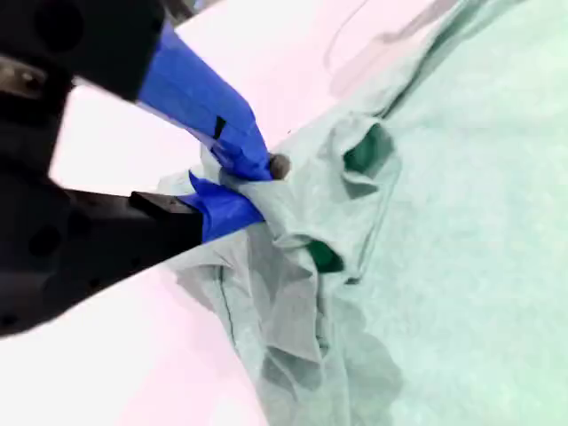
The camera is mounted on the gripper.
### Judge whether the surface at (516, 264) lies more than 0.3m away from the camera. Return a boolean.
False

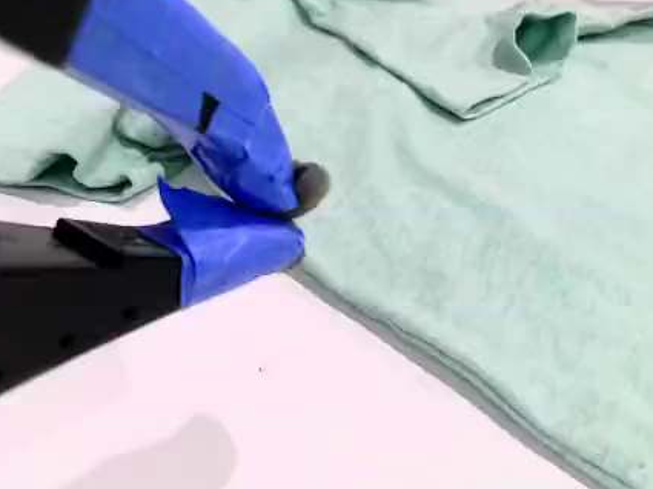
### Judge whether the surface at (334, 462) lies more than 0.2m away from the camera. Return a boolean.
False

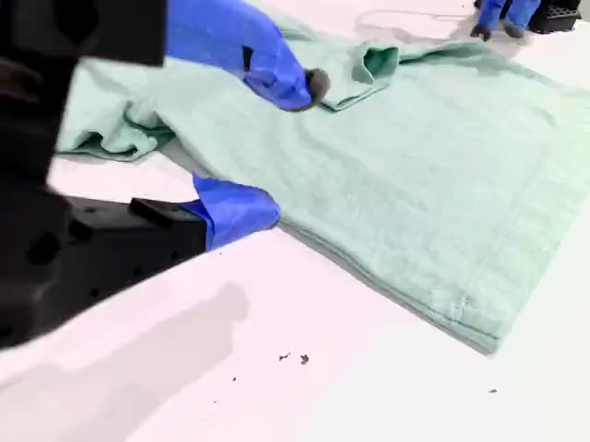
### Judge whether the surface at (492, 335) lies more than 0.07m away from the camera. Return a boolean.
True

